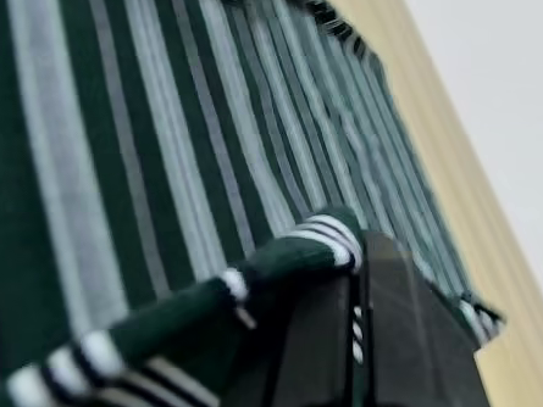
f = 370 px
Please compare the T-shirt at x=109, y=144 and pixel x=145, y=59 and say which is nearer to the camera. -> The T-shirt at x=109, y=144, I think.
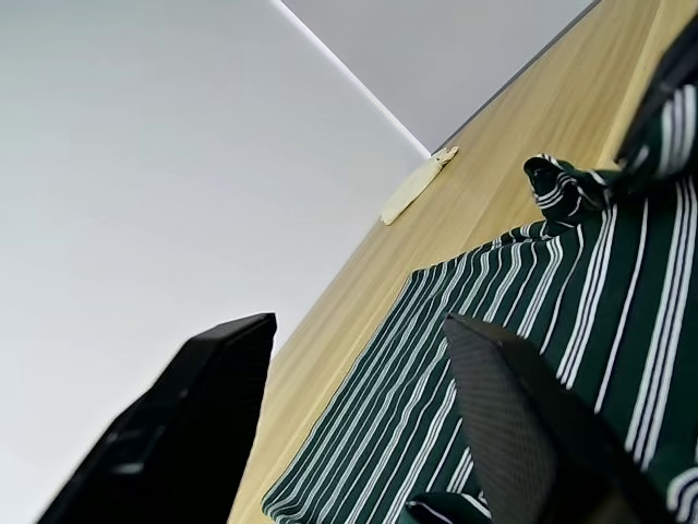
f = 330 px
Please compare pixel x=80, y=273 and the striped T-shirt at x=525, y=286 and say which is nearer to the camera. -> The striped T-shirt at x=525, y=286, I think.
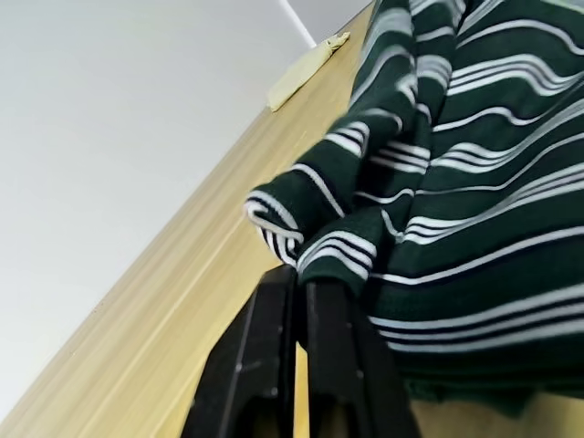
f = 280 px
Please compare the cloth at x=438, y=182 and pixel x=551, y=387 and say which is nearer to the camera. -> Pixel x=551, y=387, I think.
